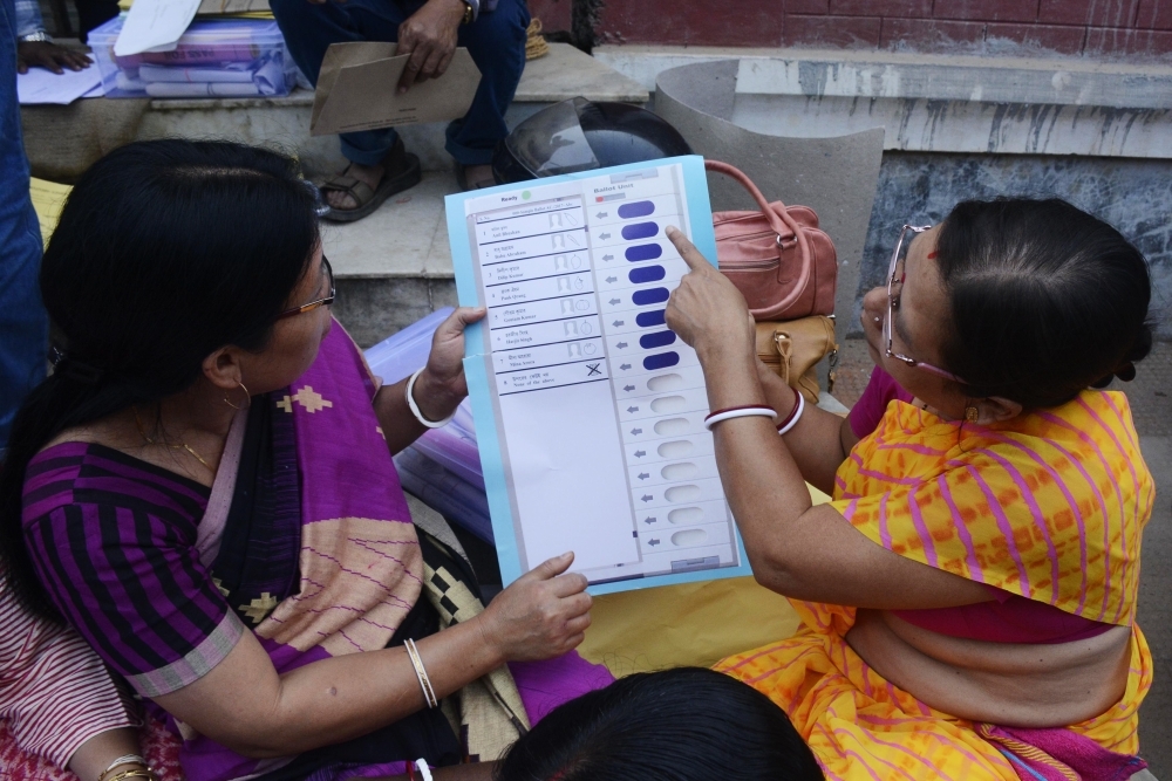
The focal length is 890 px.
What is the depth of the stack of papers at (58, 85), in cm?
316.0
